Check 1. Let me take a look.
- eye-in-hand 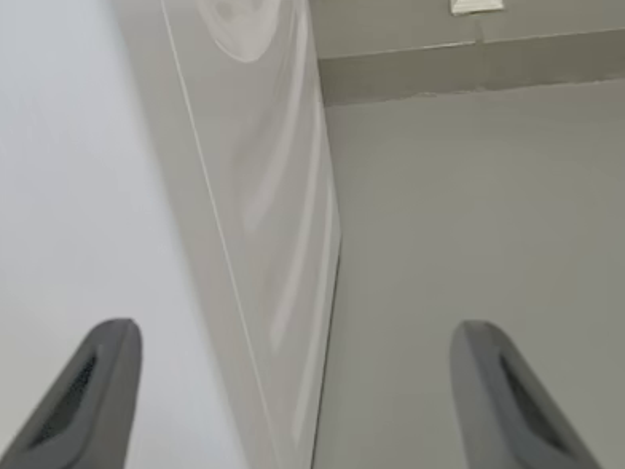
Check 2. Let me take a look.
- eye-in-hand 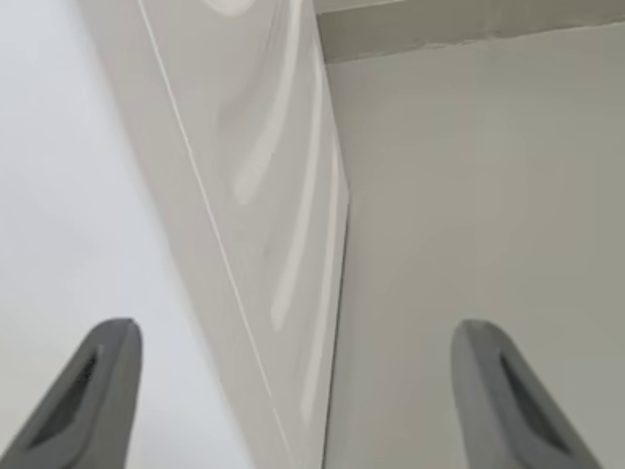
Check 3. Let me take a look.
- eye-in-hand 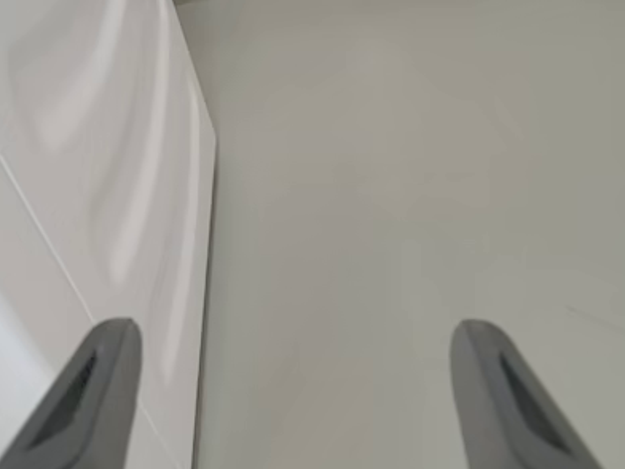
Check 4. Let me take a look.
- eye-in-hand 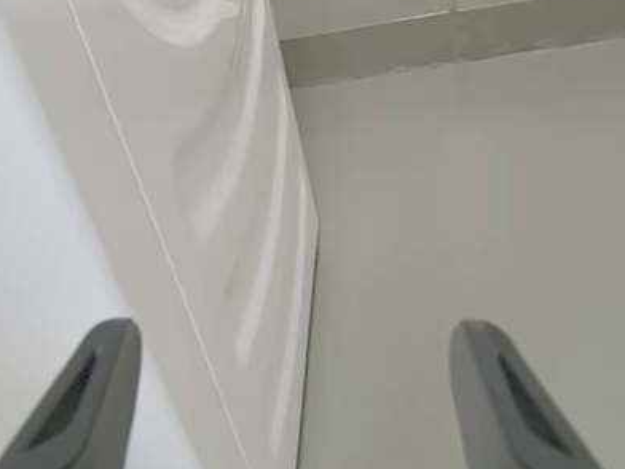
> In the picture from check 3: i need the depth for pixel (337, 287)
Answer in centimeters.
60.4
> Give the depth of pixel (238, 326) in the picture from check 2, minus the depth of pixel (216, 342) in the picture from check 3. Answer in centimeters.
-19.7
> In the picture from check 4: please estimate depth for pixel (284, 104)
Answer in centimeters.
67.8
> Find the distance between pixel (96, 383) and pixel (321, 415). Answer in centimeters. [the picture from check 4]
54.2
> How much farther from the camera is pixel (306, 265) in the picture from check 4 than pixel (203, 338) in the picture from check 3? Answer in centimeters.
10.0
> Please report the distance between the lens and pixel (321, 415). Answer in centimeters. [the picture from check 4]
61.7
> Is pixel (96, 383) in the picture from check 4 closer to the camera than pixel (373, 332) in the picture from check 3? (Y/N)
Y
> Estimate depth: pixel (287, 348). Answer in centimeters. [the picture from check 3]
57.3
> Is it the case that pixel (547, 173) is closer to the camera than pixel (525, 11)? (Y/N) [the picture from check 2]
Y
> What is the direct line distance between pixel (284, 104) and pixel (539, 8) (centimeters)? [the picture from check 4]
42.6
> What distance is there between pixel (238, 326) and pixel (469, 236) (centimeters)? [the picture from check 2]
38.4
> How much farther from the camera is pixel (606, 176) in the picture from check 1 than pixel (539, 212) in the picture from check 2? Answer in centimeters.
12.4
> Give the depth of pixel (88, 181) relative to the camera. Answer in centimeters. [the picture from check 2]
28.8
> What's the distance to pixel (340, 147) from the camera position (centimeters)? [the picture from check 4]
89.9
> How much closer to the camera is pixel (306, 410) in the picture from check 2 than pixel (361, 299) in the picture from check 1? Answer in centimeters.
23.8
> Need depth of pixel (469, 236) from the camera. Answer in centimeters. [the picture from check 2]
72.7
